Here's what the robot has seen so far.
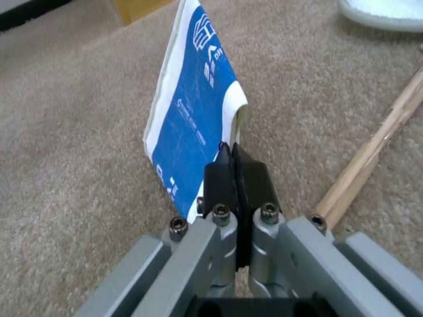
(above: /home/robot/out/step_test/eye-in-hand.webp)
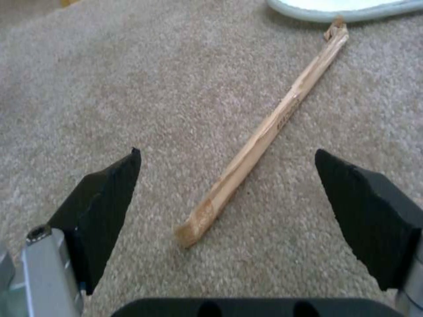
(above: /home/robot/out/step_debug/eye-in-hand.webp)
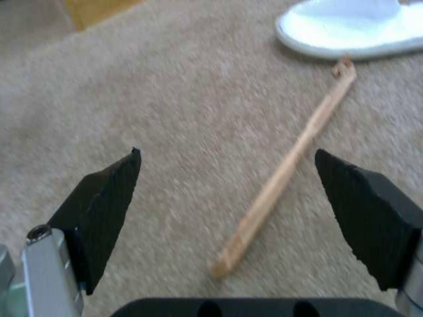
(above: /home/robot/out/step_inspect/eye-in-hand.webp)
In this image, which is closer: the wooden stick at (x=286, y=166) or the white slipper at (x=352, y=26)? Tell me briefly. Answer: The wooden stick.
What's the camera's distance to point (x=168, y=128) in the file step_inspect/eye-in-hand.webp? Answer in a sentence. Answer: Its depth is about 10.7 in.
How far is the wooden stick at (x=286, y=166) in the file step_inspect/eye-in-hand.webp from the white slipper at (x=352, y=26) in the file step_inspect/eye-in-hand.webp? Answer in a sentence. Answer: The distance is about 8.6 in.
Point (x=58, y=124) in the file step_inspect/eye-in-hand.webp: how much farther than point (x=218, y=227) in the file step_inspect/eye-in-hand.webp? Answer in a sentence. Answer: Point (x=58, y=124) in the file step_inspect/eye-in-hand.webp is farther by 4.9 in.
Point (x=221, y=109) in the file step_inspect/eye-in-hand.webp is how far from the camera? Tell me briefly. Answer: Depth: 10.9 in.
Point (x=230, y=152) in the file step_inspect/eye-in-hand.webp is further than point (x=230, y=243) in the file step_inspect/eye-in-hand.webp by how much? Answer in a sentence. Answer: My estimate is 2.9 in.
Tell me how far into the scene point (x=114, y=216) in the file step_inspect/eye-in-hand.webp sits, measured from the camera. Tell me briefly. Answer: Approximately 3.7 in.
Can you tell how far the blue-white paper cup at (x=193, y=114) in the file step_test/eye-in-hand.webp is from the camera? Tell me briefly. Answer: Somewhere near 6.8 in.
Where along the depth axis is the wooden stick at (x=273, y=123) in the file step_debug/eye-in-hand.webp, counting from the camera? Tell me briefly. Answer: 6.9 in.
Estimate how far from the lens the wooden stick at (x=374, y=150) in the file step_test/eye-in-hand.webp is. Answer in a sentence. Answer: The camera is 6.4 in from the wooden stick at (x=374, y=150) in the file step_test/eye-in-hand.webp.
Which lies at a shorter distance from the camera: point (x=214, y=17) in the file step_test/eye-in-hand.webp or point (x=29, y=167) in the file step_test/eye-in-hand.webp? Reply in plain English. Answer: Point (x=29, y=167) in the file step_test/eye-in-hand.webp, by the look of it.
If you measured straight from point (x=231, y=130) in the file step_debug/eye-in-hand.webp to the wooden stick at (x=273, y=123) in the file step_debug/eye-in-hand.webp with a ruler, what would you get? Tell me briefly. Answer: Close to 1.6 in.
